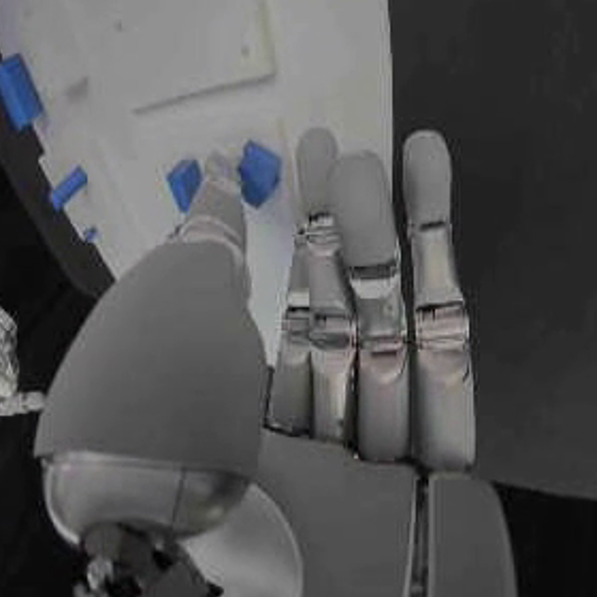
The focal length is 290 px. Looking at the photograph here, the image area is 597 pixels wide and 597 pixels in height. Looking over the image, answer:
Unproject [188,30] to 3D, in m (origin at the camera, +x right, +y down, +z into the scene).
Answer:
(-0.048, -0.097, 0.101)

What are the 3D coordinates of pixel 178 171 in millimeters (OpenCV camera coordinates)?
(-66, -56, 143)

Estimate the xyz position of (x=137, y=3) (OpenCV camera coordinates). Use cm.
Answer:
(-7.7, -11.8, 9.8)

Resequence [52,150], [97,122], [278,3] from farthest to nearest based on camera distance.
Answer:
[52,150]
[97,122]
[278,3]

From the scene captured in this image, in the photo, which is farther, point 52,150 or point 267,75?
point 52,150

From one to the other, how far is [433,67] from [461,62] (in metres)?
0.01

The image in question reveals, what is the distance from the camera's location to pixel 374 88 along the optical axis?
99mm

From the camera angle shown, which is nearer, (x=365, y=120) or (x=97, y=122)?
(x=365, y=120)

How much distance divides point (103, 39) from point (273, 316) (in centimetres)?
20.0

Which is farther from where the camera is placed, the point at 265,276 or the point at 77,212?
the point at 77,212

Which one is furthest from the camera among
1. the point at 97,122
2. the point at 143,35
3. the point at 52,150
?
the point at 52,150

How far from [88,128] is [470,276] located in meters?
0.28

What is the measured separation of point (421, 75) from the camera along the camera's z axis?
90 millimetres

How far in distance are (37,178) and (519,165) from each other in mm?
533

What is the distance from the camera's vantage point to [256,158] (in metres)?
0.13

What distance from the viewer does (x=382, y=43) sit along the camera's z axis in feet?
0.29

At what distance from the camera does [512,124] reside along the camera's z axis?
8.5 cm

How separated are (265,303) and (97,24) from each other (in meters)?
0.20

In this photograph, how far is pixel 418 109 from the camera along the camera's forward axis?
0.10 metres

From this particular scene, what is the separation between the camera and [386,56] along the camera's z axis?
9.0 cm

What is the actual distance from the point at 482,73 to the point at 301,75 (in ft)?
0.23

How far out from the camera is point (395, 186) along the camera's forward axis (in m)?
0.12

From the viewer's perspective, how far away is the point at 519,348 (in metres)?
0.15
